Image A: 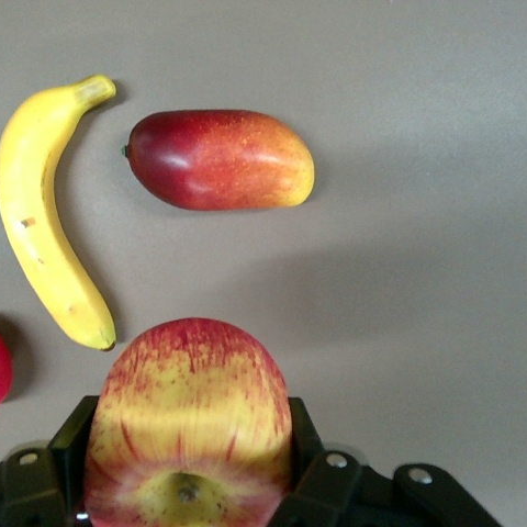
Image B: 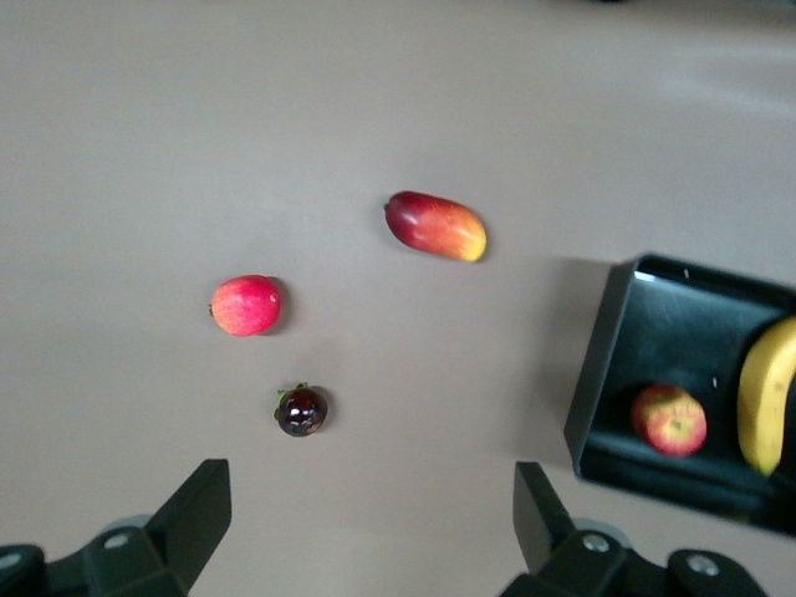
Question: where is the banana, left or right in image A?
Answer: Left.

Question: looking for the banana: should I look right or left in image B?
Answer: Right.

